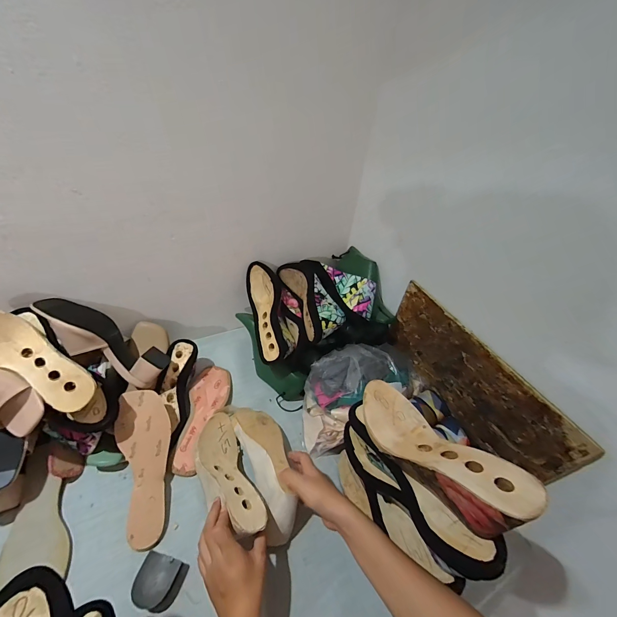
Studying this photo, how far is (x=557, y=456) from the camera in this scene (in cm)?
42.1

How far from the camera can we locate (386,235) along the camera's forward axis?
668 millimetres

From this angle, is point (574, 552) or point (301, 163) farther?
point (301, 163)

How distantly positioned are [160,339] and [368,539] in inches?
21.31

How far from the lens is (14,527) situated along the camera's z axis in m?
0.457

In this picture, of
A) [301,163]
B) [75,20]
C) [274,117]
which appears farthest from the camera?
[301,163]

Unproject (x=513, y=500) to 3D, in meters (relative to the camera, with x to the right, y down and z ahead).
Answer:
(0.184, 0.173, 0.266)

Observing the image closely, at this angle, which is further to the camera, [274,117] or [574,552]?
[274,117]

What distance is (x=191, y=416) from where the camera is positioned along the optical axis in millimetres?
599

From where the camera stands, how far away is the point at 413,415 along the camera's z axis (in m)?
0.423

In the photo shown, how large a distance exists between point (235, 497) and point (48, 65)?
63.1 centimetres

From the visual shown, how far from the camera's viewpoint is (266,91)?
564 mm

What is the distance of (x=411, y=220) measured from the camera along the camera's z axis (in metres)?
0.601

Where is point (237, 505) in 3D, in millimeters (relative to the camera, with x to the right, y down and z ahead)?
(-103, 286, 430)

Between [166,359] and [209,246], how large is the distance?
251mm

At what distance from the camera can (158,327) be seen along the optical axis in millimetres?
659

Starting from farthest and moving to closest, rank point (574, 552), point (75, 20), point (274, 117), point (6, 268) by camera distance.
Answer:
point (274, 117) → point (6, 268) → point (574, 552) → point (75, 20)

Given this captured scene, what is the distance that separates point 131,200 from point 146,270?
0.138m

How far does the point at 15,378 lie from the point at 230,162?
0.513 metres

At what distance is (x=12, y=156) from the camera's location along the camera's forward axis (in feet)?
1.337

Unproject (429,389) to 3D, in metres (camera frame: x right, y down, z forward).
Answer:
(0.254, 0.170, 0.621)

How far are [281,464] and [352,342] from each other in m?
0.300
